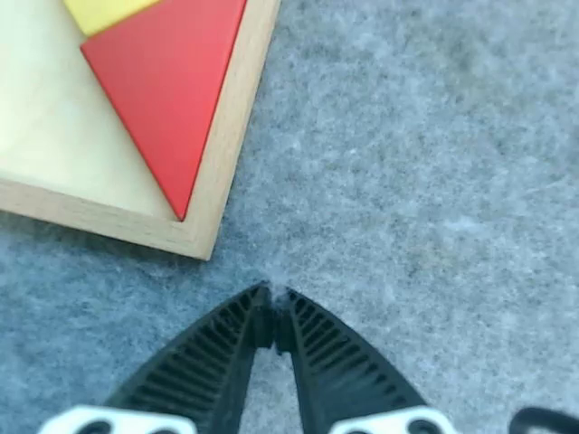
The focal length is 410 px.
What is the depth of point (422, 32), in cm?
14.9
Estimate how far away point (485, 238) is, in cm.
14.0
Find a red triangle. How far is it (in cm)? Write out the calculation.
Position in the image: (159, 63)
Endpoints: (97, 77), (214, 110)
Apparent size = √((214 - 97)² + (110 - 77)²) = 122 px
Physical size ≈ 3.9 cm
Depth = focal length × physical size / apparent size = 410 × 3.9 / 122 = 13.1 cm
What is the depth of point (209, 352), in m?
0.098
